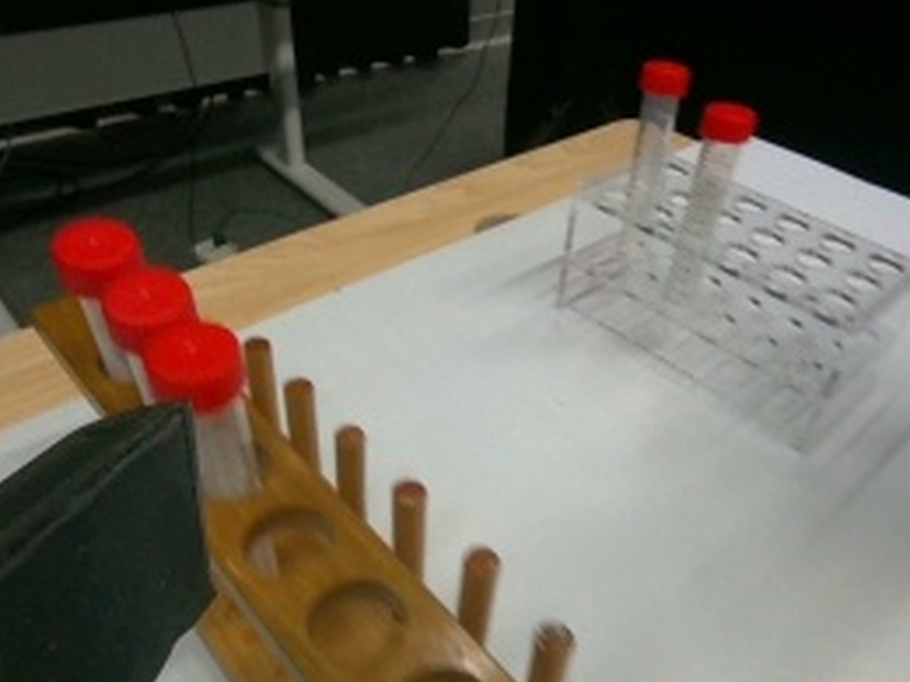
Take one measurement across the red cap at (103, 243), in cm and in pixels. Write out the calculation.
Actual size ≈ 2.1 cm
Edges: (61, 276), (128, 225)
Size in the image = √((128 - 61)² + (276 - 225)²) = 84 px
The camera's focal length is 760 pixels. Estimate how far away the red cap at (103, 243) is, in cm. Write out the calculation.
Distance from the camera = focal length × actual size / size in the image = 760 × 2.1 / 84 = 19.0 cm
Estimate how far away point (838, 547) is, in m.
0.31
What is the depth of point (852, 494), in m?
0.33
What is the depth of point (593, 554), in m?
0.30
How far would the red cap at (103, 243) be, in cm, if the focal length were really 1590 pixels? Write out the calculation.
Distance from the camera = focal length × actual size / size in the image = 1590 × 2.1 / 84 = 39.8 cm
